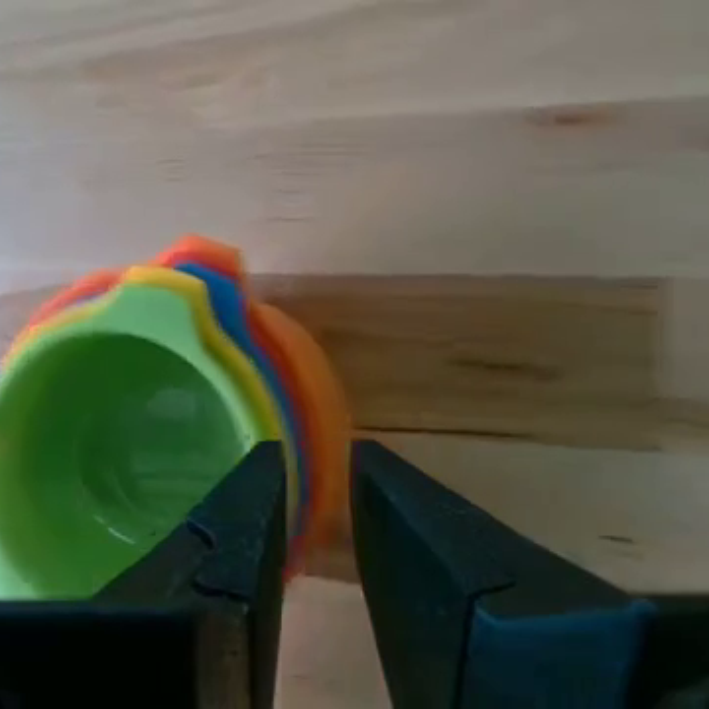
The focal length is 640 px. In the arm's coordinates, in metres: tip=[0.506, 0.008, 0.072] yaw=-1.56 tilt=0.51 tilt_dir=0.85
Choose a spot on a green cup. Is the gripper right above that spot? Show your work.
Green cup: pixel (209, 463)
Where the gripper would land: (404, 416)
Offset right in the picture: about -0.042 m
Offset up in the picture: about -0.011 m
Picture right, in the arm's axes = (cos(yaw), sin(yaw)) = (cos(-1.56), sin(-1.56)) = (0.011, -1.000)
Picture up, in the arm's axes = (-sin(yaw), cos(yaw)) = (1.000, 0.011)
Move = offset right * picture right + offset up * picture up = -0.042 * (0.011, -1.000) + (-0.011) * (1.000, 0.011) = (-0.011, 0.042) m
Target = tip + move = (0.506, 0.008) + (-0.011, 0.042) = (0.495, 0.050) m
Distance to move = sqrt((-0.011)^2 + 0.042^2) = 0.043 m
Lined up (within 0.02 m)? 0.043 >= 0.02, so no
